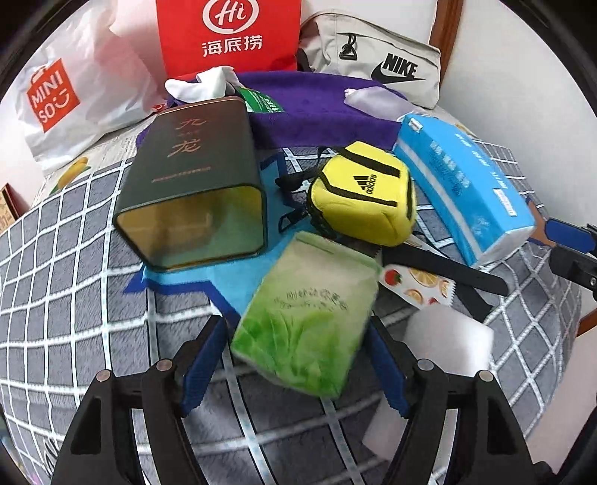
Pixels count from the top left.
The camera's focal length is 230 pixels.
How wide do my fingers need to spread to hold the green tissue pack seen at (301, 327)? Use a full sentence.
The green tissue pack seen at (301, 327) has a width of 5.4 cm.

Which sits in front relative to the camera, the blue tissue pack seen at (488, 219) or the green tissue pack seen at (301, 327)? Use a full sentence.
In the comparison between the blue tissue pack seen at (488, 219) and the green tissue pack seen at (301, 327), the closer to the camera is the green tissue pack.

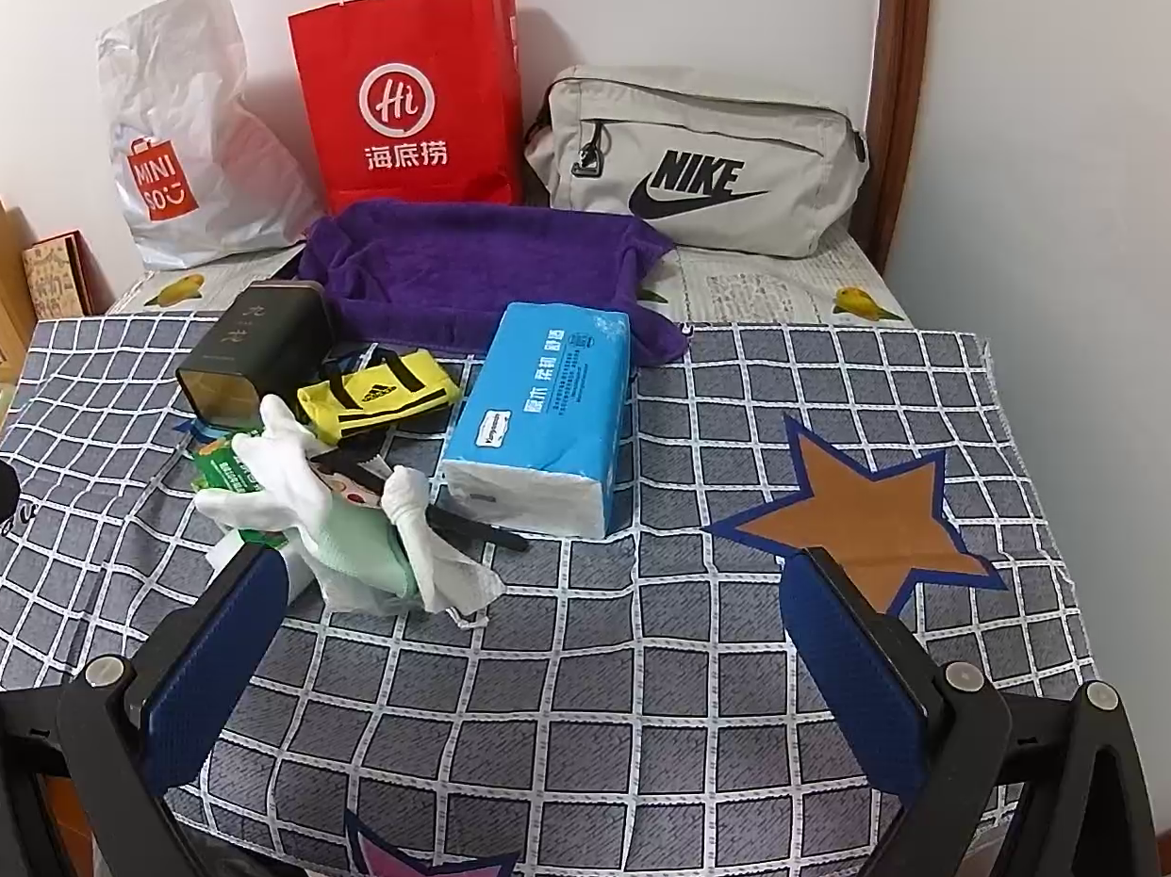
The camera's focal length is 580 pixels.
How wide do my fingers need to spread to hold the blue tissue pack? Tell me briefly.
The blue tissue pack has a width of 9.0 cm.

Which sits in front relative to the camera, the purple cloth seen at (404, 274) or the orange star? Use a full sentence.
In the comparison between the purple cloth seen at (404, 274) and the orange star, the closer to the camera is the orange star.

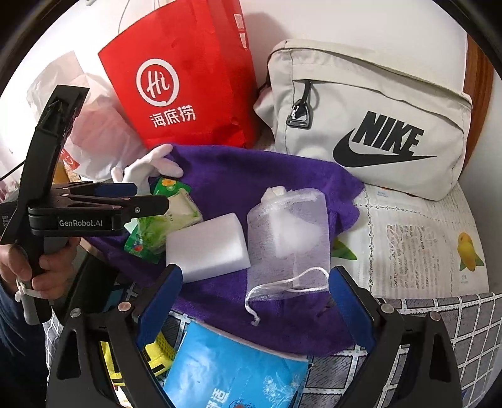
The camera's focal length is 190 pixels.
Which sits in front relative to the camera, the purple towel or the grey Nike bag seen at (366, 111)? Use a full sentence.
In the comparison between the purple towel and the grey Nike bag seen at (366, 111), the closer to the camera is the grey Nike bag.

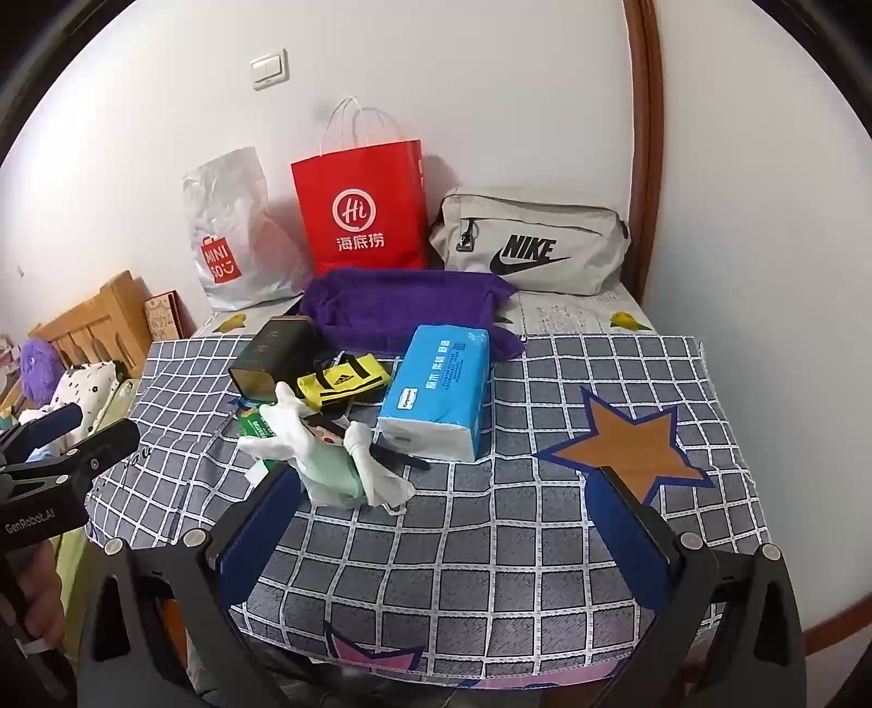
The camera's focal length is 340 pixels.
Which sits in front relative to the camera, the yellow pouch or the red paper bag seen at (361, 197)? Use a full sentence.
In the comparison between the yellow pouch and the red paper bag seen at (361, 197), the closer to the camera is the yellow pouch.

